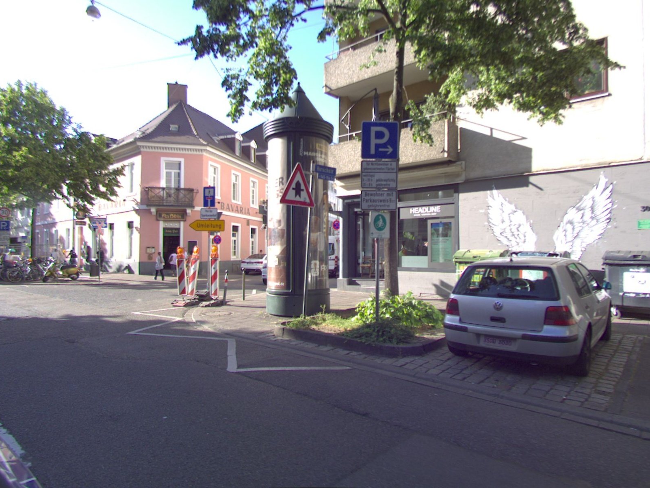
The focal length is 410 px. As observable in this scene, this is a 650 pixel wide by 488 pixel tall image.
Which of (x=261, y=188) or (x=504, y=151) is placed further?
(x=261, y=188)

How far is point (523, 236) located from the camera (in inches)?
432

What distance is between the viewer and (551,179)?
10.5 m

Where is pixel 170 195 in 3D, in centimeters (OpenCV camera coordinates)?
(-982, -299, 2546)

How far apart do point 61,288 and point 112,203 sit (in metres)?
9.03

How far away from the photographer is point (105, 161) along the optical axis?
25.0 meters

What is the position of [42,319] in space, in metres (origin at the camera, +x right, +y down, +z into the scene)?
(-6.38, 1.65, 9.02)

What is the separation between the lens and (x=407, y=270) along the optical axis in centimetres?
1317

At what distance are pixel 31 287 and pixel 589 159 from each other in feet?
74.2

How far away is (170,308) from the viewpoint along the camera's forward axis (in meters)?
10.8

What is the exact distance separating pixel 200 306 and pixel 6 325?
4.35m

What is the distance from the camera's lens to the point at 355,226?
55.5 ft

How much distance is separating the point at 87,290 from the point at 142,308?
8354mm

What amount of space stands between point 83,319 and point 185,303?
2762 mm

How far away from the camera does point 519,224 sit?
1099cm

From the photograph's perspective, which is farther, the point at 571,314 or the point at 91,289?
the point at 91,289

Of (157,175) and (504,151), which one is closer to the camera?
(504,151)

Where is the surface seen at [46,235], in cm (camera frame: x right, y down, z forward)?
(-2699, -81, 3863)

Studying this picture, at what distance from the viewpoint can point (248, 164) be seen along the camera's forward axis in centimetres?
3422

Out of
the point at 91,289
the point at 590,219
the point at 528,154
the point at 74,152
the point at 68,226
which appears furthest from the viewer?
the point at 68,226

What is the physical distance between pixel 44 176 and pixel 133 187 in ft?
18.7

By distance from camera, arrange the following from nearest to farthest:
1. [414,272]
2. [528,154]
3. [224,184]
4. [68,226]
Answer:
[528,154] → [414,272] → [224,184] → [68,226]

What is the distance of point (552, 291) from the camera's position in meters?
4.73
